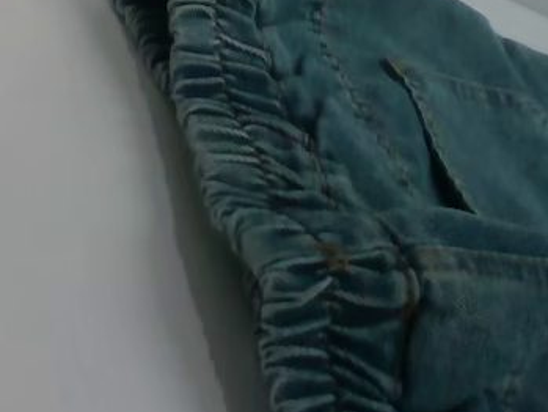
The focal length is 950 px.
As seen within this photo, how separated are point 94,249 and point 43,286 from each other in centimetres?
2.0

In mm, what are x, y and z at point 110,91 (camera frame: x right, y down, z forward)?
(-46, -32, 266)

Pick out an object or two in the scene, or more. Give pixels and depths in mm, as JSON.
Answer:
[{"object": "gathered waist", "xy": [267, 224], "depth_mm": 232}]

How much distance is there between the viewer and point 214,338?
22.8cm

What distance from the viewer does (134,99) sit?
0.271 m

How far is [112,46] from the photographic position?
282mm

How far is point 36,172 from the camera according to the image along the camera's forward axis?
8.93 inches

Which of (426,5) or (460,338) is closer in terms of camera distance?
(460,338)

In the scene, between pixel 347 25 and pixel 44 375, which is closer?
pixel 44 375

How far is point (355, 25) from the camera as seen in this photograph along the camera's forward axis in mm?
368

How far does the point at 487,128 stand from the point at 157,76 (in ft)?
0.556

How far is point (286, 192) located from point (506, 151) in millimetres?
179

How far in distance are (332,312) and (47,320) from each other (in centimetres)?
6.5

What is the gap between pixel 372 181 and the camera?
0.890 ft

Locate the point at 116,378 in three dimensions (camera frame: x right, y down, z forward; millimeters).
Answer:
(-33, 36, 202)

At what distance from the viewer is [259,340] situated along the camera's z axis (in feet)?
0.716

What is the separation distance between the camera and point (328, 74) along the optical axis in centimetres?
32.1

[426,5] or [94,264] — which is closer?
[94,264]
